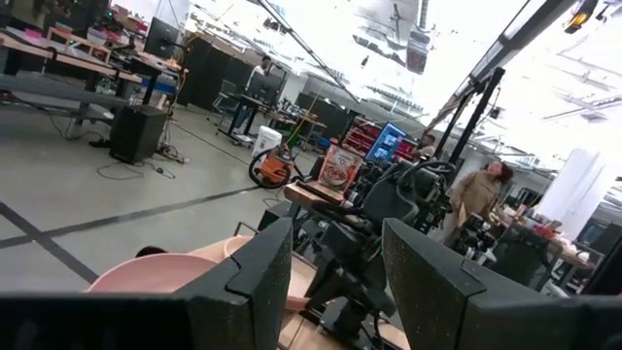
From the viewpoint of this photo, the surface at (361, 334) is 72 cm away.
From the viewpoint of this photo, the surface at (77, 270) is 166 cm away.
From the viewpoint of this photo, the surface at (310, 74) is 538 cm away.
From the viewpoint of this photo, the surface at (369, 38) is 515 cm away.
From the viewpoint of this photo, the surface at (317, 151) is 537 cm away.
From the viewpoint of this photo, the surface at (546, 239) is 306 cm away.
